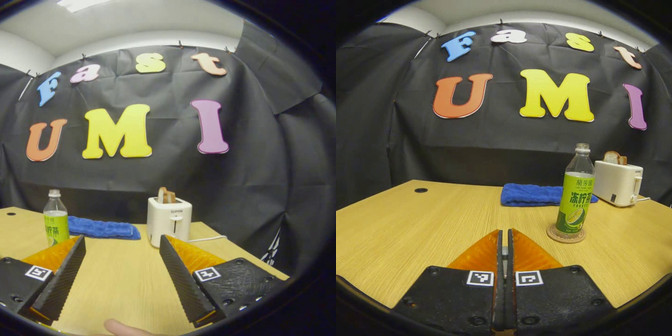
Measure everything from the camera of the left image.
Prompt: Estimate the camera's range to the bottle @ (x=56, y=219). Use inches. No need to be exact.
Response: 10 in.

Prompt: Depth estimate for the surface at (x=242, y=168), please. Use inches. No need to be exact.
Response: 26 in.

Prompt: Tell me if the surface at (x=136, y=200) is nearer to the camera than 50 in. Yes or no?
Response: Yes.

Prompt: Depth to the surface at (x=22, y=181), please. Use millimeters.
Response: 638 mm.

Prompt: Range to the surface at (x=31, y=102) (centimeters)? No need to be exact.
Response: 75 cm.

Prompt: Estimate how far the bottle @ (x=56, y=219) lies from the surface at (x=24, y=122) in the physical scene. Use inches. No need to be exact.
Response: 44 in.

